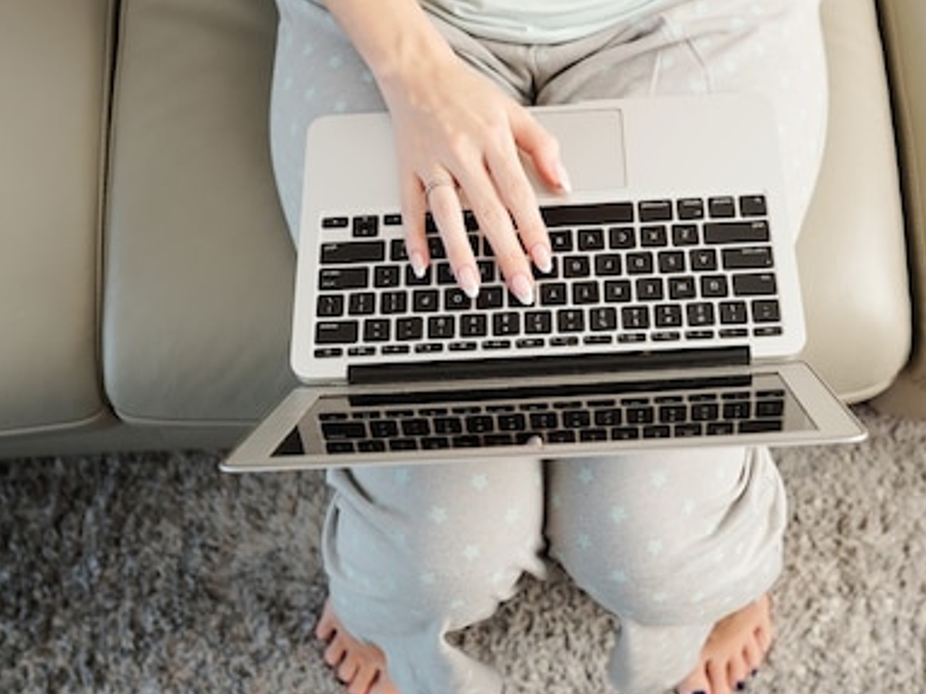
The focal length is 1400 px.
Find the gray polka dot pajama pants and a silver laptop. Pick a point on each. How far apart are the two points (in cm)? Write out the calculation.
Gray polka dot pajama pants: pixel (569, 509), depth ~ 101.8 cm
Silver laptop: pixel (591, 327), depth ~ 92.7 cm
Offset in the image plane ~ 13.5 cm
Depth offset = 101.8 - 92.7 = 9.1 cm
Distance = sqrt(offset in the image plane**2 + depth offset**2) = sqrt(13.5**2 + 9.1**2) = 16.3 cm
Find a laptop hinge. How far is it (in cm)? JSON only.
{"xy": [547, 363], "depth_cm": 92.5}
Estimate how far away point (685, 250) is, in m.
0.948
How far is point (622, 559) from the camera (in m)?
1.011
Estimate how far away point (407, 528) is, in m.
0.983
